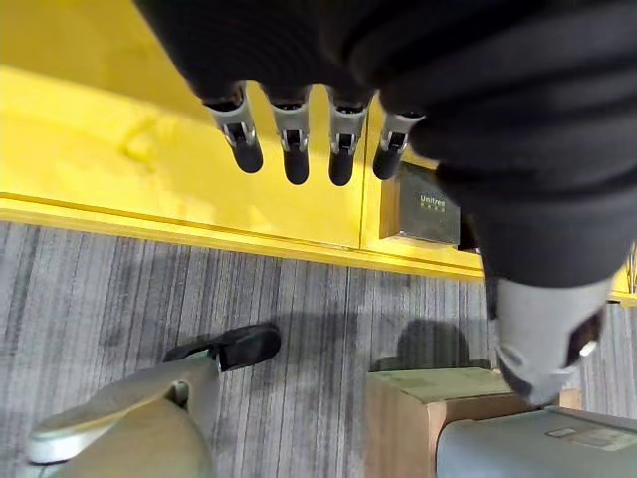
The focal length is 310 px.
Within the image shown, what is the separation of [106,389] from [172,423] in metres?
0.126

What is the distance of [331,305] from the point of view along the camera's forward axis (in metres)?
0.661

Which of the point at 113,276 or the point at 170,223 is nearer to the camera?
the point at 170,223

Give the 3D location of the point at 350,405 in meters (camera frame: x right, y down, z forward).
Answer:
(0.051, 0.311, 0.649)

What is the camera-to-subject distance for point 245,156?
0.161 meters

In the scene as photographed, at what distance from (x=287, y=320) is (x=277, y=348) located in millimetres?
56

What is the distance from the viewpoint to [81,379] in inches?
19.61

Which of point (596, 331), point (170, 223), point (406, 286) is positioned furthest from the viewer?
point (406, 286)

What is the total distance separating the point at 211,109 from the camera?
0.371 feet

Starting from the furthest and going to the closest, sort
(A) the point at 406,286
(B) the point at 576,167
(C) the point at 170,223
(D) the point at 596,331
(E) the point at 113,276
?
(A) the point at 406,286
(E) the point at 113,276
(C) the point at 170,223
(D) the point at 596,331
(B) the point at 576,167

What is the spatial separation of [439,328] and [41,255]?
2.614 ft

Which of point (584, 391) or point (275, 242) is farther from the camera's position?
point (584, 391)

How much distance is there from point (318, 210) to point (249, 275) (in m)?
0.249

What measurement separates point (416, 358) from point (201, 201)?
0.590 meters

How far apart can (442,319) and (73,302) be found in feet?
2.454

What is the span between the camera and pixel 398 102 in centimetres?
6.1

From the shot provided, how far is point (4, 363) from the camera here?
464mm

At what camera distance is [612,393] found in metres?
0.983

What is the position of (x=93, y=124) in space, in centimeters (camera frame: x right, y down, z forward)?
(-24.8, -14.0, 33.1)

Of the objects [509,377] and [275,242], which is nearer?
[509,377]

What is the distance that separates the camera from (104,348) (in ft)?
1.686

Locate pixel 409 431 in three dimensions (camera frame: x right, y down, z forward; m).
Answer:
(0.137, 0.288, 0.513)

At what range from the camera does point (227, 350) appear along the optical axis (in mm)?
559
